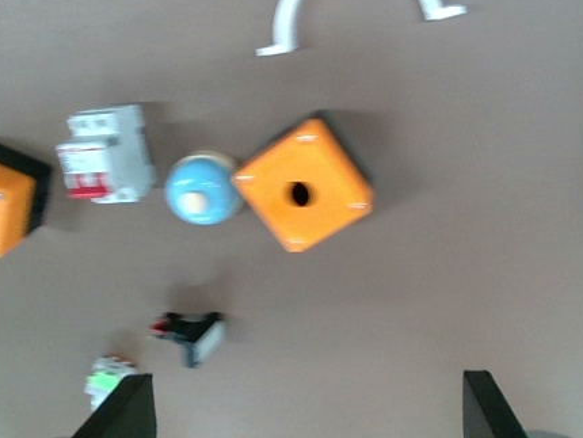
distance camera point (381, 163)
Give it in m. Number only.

0.441

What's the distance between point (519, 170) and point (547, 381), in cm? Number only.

22.9

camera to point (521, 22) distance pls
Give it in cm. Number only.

36.9

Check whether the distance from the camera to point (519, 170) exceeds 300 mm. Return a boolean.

True

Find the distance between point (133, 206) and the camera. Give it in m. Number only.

0.513

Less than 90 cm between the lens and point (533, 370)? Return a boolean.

True

